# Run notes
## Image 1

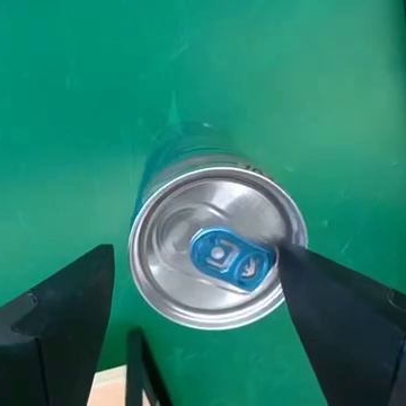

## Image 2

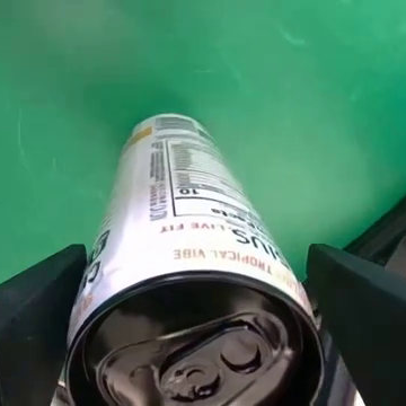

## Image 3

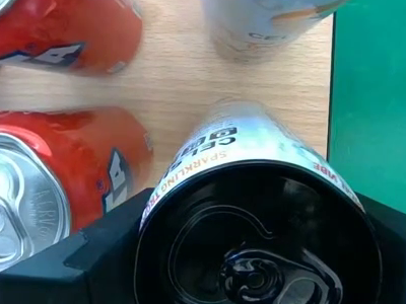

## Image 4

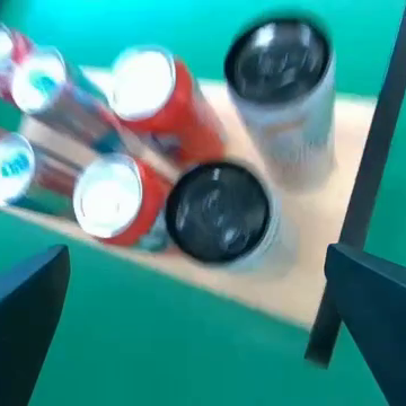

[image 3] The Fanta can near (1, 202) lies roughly 8.2 centimeters from the fingertips.
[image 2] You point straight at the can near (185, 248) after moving 0.8 centimeters left and 2.0 centimeters up.
